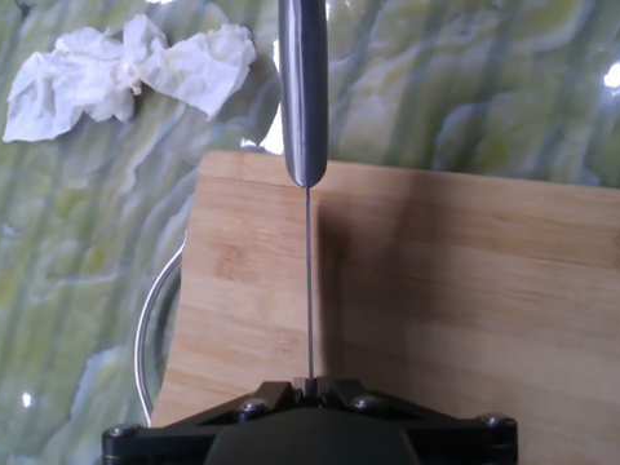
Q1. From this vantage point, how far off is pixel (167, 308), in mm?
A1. Pixel (167, 308) sits about 384mm away.

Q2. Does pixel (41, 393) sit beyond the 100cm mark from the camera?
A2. Nope.

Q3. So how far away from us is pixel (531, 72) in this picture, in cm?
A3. It's 31.2cm away.

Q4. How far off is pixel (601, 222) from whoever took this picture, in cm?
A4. Looks like 27.9cm.

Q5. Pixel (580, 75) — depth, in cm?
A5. Approximately 30.2cm.

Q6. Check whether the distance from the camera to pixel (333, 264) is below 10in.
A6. Nope.

